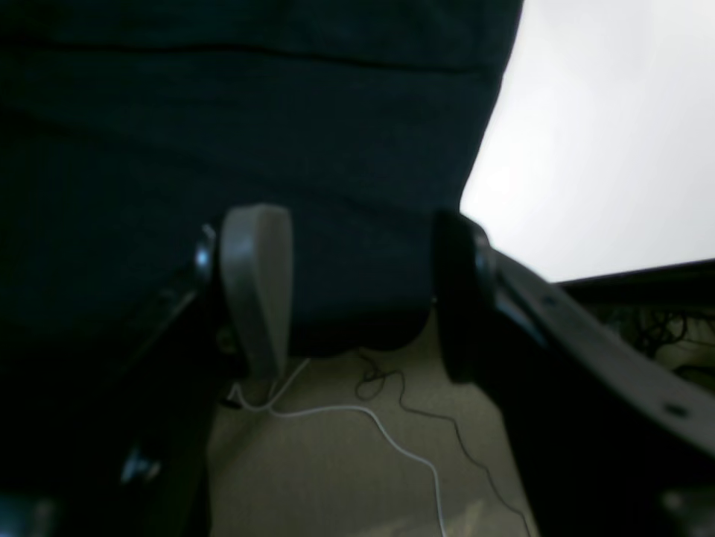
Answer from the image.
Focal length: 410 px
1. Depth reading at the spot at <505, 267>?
Approx. 0.086 metres
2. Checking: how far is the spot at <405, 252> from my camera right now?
Approx. 0.173 metres
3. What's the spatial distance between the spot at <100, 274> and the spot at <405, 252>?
Approx. 0.116 metres
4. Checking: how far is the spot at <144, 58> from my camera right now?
Approx. 0.156 metres
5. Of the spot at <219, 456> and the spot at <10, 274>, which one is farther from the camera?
The spot at <219, 456>
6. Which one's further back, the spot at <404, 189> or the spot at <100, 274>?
The spot at <404, 189>
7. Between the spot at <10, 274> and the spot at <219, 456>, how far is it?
Approx. 0.789 metres
